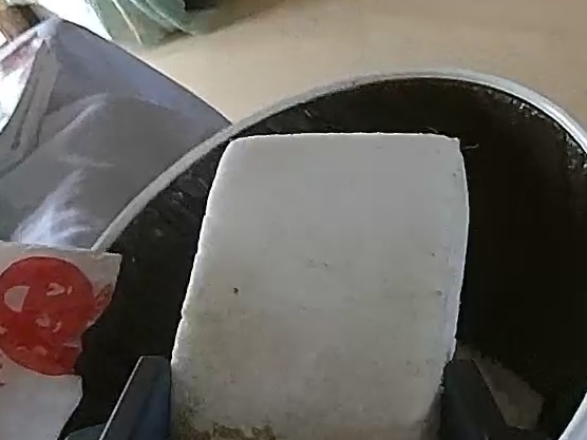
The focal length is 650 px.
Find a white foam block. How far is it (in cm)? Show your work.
Location: (332, 316)
Edges: (181, 319), (447, 361)
Apparent size = sqrt((447 - 181)**2 + (361 - 319)**2) = 269 px
Actual size ~ 4.5 cm
Depth = focal length * actual size / apparent size = 650 * 4.5 / 269 = 10.9 cm
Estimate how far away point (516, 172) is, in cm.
19.6
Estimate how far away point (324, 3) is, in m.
1.380
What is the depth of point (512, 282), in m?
0.222
